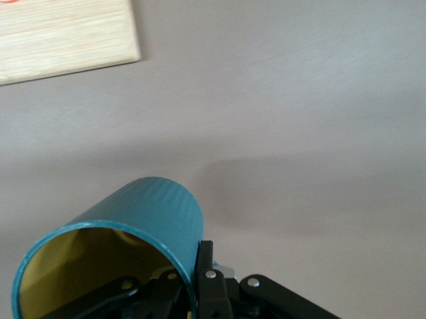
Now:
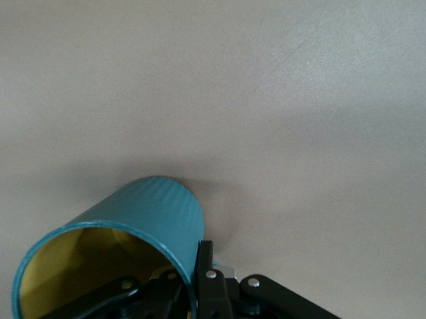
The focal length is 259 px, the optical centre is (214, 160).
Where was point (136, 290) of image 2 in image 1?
on the gripper
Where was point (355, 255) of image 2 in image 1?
hidden
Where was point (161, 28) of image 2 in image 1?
[23, 161]
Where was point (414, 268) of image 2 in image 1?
hidden
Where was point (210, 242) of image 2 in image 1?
on the gripper
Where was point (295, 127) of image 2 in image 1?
hidden
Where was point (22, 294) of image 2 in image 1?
moved
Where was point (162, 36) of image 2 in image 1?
[24, 165]
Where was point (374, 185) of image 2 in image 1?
hidden
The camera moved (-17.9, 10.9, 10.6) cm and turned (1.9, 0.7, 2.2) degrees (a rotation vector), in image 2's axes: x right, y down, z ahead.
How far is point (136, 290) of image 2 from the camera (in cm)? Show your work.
In image 1: it moves with the camera, so can't triangulate
Estimated depth ≈ 10.8 cm
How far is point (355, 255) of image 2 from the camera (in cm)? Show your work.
In image 1: hidden, so can't triangulate
Estimated depth ≈ 19.4 cm
